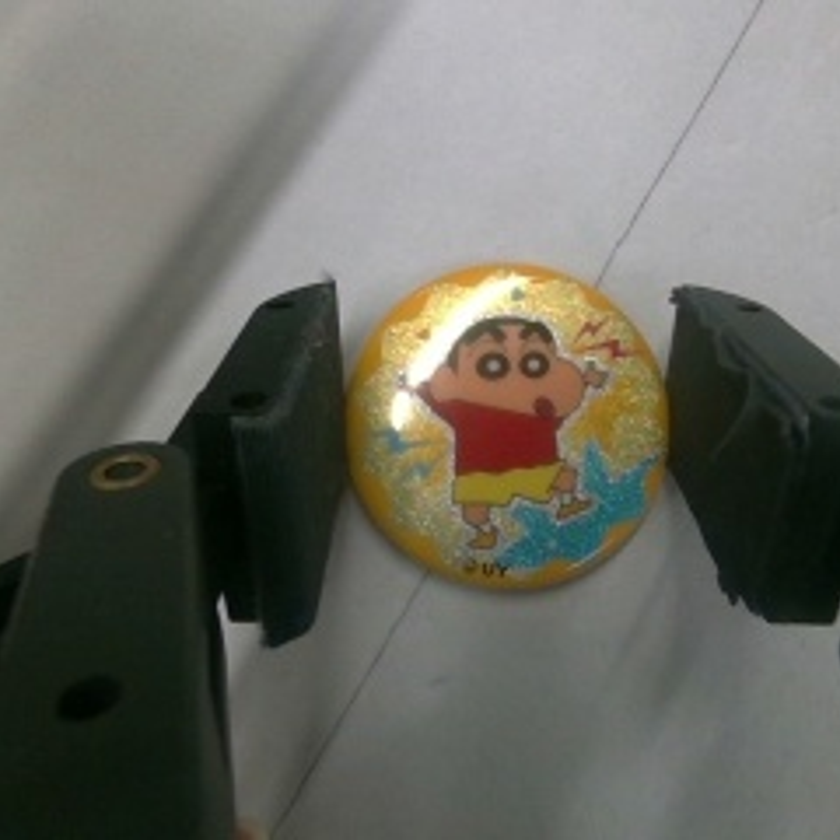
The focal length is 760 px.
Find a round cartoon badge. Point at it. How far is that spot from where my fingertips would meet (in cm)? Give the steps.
Where the fingertips would meet: pixel (488, 387), depth ≈ 10.8 cm
Round cartoon badge: pixel (509, 393), depth ≈ 9.3 cm
Ahead = object depth − fingertip depth = 9.3 − 10.8 = -1.5 cm
Right of the fingertips ≈ 0.2 cm
Down from the fingertips ≈ 0.1 cm
Distance = √(ahead² + right² + down²) = √((-1.5)² + 0.2² + 0.1²) = 1.5 cm
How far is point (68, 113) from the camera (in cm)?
11.6
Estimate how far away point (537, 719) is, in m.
0.100
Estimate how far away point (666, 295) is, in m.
0.111
